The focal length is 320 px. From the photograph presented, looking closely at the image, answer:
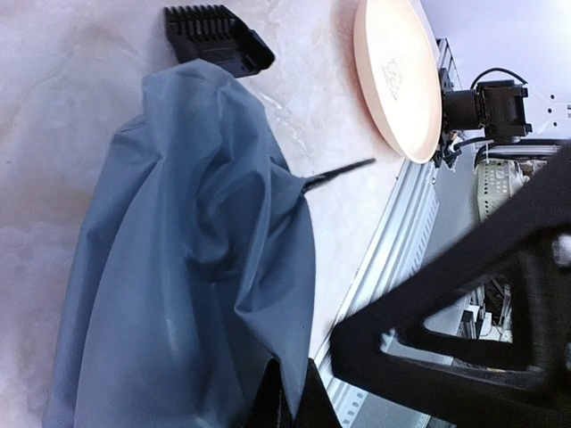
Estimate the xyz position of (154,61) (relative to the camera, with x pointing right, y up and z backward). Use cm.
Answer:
(-6.4, 7.5, -13.3)

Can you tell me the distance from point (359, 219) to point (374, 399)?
22.7cm

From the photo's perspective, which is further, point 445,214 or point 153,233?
point 445,214

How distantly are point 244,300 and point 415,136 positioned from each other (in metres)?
0.32

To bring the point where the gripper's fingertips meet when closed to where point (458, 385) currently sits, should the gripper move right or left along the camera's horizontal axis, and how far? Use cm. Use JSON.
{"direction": "right", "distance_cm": 4.3}

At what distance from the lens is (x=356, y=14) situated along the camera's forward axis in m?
0.24

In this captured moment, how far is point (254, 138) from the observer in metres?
0.10

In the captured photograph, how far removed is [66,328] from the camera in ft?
0.31

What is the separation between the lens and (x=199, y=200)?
97 mm

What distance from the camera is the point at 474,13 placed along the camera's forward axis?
436 millimetres

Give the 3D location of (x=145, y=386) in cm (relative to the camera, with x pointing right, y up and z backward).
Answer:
(-4.1, -5.0, -7.6)

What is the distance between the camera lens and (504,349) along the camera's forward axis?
10.2cm

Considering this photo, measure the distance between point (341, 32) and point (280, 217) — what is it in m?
0.22

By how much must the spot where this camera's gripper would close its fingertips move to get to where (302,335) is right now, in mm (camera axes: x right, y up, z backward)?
(3, 19, 17)

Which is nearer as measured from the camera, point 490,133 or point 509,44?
point 490,133

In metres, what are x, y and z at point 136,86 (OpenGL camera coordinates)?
(-0.070, 0.060, -0.128)

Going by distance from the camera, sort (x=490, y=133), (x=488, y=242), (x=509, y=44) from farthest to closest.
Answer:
(x=509, y=44)
(x=490, y=133)
(x=488, y=242)

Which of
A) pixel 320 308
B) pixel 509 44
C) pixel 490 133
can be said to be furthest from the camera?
pixel 509 44

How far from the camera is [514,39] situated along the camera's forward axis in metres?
0.43

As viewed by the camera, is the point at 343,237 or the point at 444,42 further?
the point at 444,42

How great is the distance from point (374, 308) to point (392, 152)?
258mm

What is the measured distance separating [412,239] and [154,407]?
0.34 metres

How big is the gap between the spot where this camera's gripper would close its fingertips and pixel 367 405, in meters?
0.29

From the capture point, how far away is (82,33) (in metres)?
0.10

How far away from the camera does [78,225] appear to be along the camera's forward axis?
11.4 centimetres

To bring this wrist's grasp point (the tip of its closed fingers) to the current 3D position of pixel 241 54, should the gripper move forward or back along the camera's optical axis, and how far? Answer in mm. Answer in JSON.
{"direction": "forward", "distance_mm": 64}

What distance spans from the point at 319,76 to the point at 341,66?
0.04 metres
